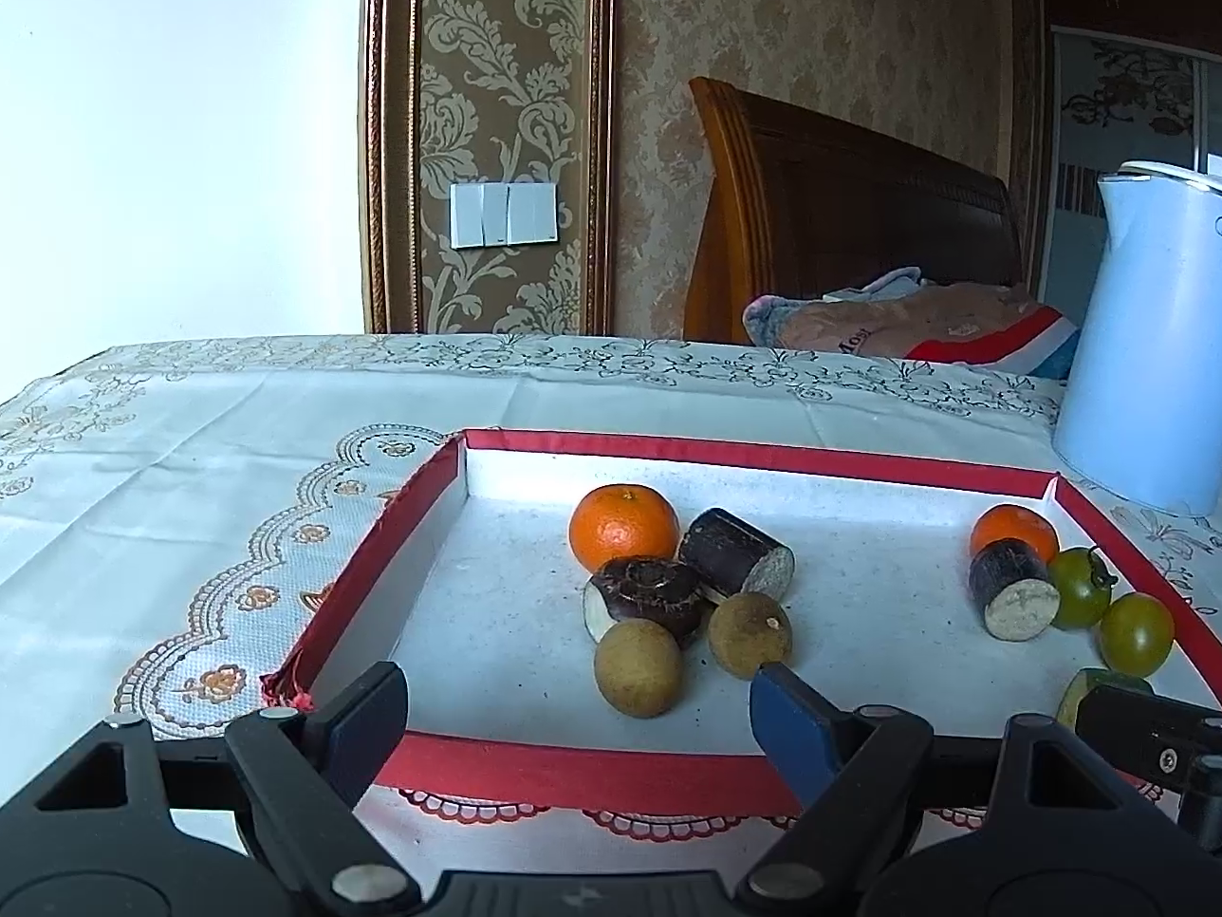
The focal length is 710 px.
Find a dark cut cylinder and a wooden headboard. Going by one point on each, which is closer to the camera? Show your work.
Dark cut cylinder: pixel (736, 553), depth ≈ 24.9 cm
Wooden headboard: pixel (844, 215), depth ≈ 137.8 cm
Compare the depths: 24.9 < 137.8
Answer: dark cut cylinder
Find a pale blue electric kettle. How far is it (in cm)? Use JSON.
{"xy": [1175, 338], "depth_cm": 33.5}
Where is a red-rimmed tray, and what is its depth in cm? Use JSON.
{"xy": [587, 773], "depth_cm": 16.6}
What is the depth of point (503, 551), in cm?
30.2
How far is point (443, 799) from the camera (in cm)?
18.3
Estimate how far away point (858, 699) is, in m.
0.222
